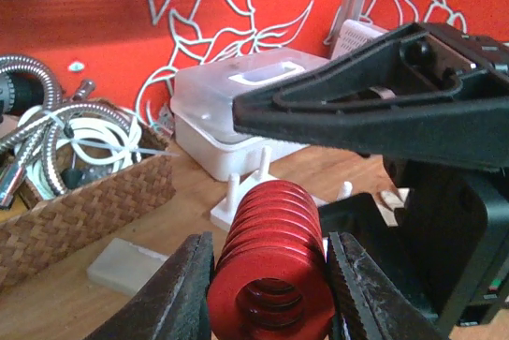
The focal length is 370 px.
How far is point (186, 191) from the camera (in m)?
0.519
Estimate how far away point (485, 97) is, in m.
0.103
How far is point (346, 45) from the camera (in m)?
0.772
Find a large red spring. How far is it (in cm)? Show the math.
Location: (269, 293)
Endpoints: (218, 261), (325, 261)
Span in pixels = 325 − 218 = 107 px
Physical span ≈ 2.5 cm
Distance from the camera = focal length × physical span ÷ span in pixels = 370 × 2.5 ÷ 107 = 8.6 cm
